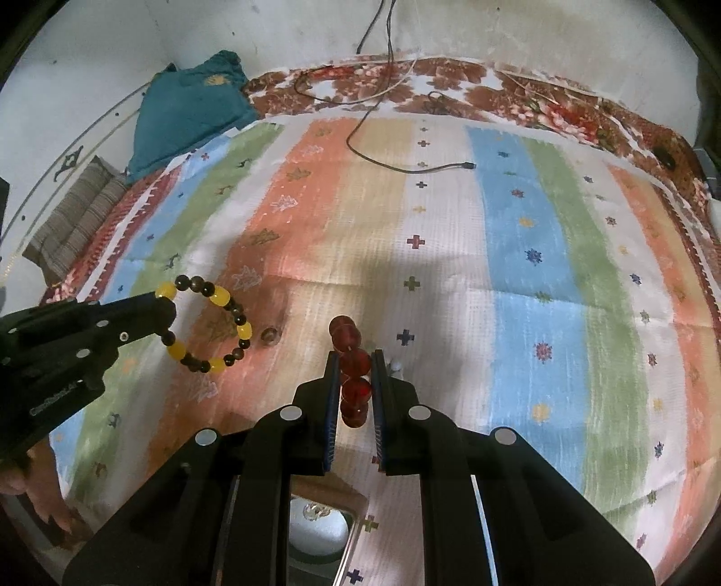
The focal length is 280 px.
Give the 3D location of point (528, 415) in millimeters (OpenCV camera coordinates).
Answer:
(150, 107, 196)

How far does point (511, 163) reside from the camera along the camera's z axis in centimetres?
37.5

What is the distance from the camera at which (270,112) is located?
592mm

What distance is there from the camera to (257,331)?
27.3 cm

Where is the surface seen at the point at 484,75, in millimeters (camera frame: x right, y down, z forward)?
(341, -602, 520)

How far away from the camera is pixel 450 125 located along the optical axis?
452mm

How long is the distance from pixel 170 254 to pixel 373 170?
1.113ft

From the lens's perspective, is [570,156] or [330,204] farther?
[570,156]

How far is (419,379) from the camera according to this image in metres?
0.230

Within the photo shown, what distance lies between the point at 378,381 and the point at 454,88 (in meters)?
0.735

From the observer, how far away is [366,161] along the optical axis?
0.402m

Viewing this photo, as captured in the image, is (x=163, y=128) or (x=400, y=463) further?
(x=163, y=128)

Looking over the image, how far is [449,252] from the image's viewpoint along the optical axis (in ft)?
0.960

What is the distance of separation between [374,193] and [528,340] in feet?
0.874

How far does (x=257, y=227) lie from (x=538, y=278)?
0.356 m

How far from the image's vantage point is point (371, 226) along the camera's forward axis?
1.076 ft

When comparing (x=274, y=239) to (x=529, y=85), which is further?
(x=529, y=85)

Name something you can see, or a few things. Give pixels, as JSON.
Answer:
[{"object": "red bracelet", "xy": [352, 361]}]
